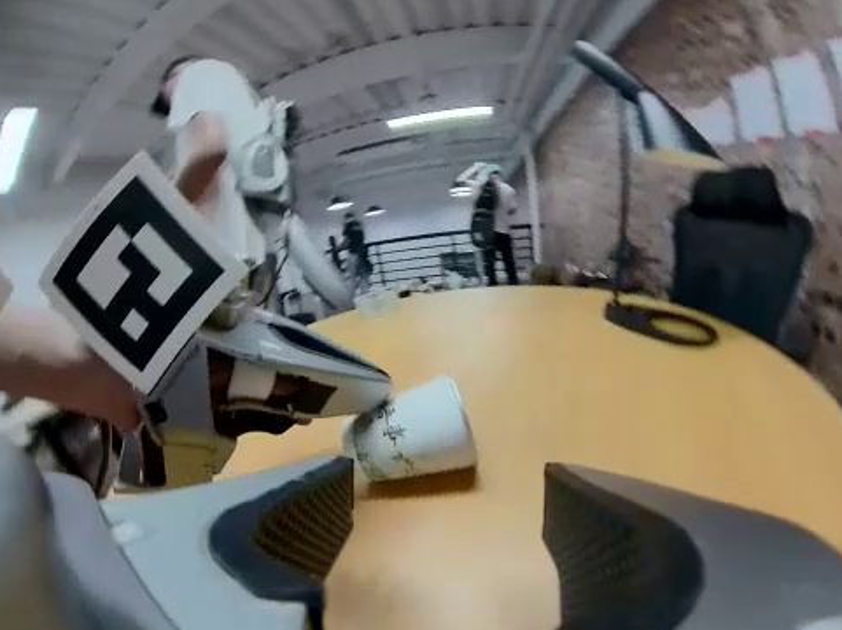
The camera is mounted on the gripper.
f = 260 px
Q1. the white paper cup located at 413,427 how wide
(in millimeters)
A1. 60 mm.

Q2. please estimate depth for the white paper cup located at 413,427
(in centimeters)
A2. 16.9 cm.

